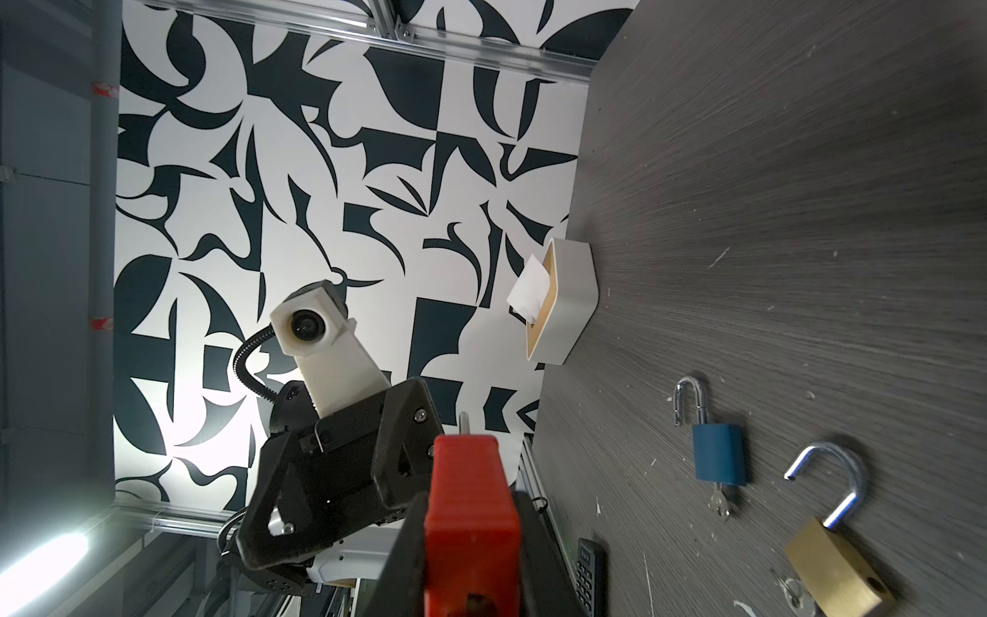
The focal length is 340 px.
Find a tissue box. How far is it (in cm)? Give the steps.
Pixel: (567, 309)
Edges: (548, 363), (580, 242)
Apparent size = √((580 − 548)² + (363 − 242)²) = 125 px
Physical size ≈ 19.5 cm
Depth = focal length × physical size / apparent size = 340 × 19.5 / 125 = 53.0 cm
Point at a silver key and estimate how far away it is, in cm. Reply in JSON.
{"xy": [717, 502], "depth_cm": 22.6}
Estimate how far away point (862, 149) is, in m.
0.176
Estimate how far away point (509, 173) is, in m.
0.738
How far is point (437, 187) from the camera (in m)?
0.737
